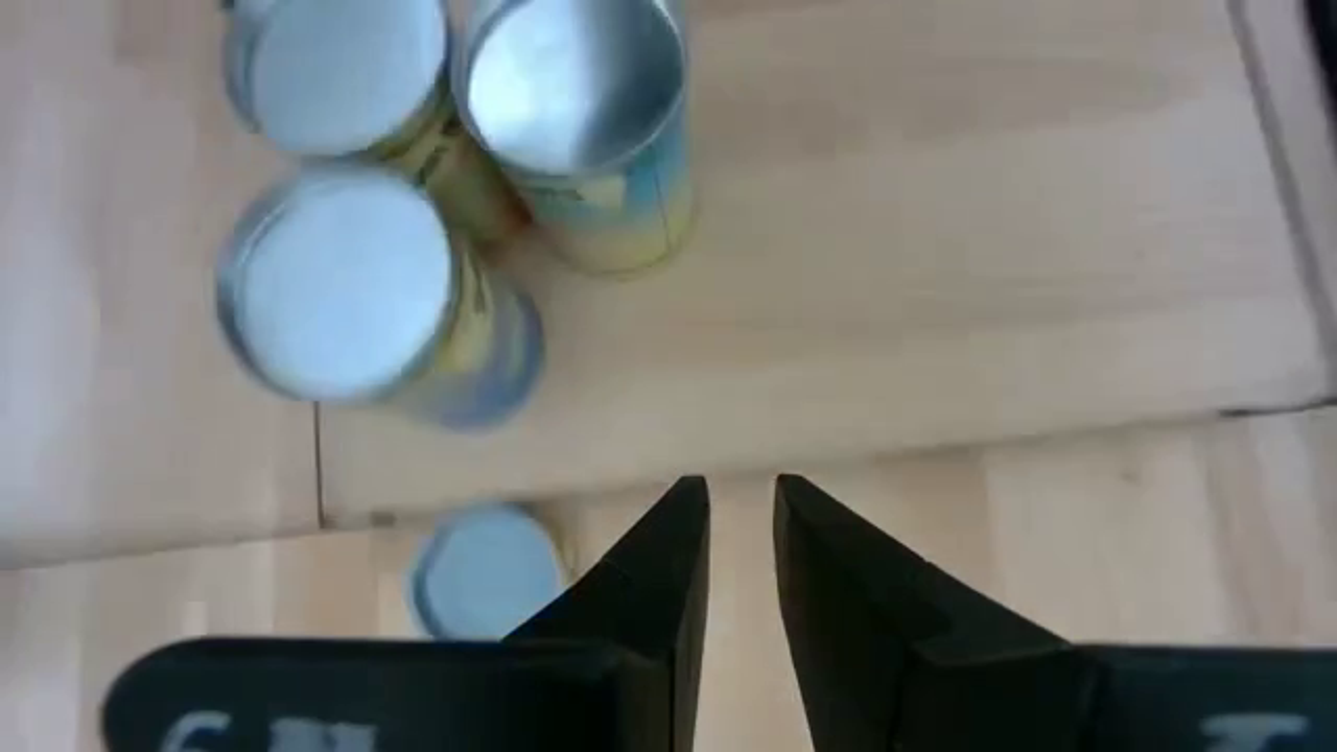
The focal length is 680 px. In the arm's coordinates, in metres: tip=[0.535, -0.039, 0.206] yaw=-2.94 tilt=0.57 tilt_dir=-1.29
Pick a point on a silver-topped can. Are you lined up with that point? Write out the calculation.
Silver-topped can: pixel (337, 65)
Where the gripper would land: (723, 521)
Gap right in the picture ≈ -0.107 m
Gap up in the picture ≈ 0.122 m
Picture right, in the arm's axes = (cos(yaw), sin(yaw)) = (cos(-2.94), sin(-2.94)) = (-0.980, -0.200)
Picture up, in the arm's axes = (-sin(yaw), cos(yaw)) = (0.200, -0.980)
Move = gap right * picture right + gap up * picture up = -0.107 * (-0.980, -0.200) + 0.122 * (0.200, -0.980) = (0.129, -0.098) m
Goal = tip + move = (0.535, -0.039) + (0.129, -0.098) = (0.664, -0.137) m
Length of the move = sqrt(0.129^2 + (-0.098)^2) = 0.162 m
Lined up (within 0.02 m)? 0.162 >= 0.02, so no
